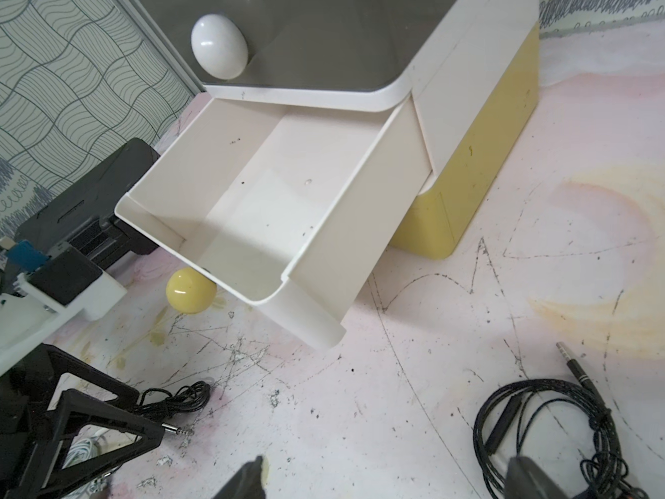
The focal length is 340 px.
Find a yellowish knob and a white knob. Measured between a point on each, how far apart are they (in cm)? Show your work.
Yellowish knob: at (192, 290), depth ~ 21.0 cm
White knob: at (219, 44), depth ~ 18.1 cm
Difference in the image plane ~ 12.7 cm
Depth difference = 21.0 - 18.1 = 2.9 cm
Total distance = sqrt(difference in the image plane**2 + depth difference**2) = sqrt(12.7**2 + 2.9**2) = 13.0 cm
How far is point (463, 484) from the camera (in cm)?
20.3
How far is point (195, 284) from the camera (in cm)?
21.0
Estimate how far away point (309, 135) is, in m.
0.296
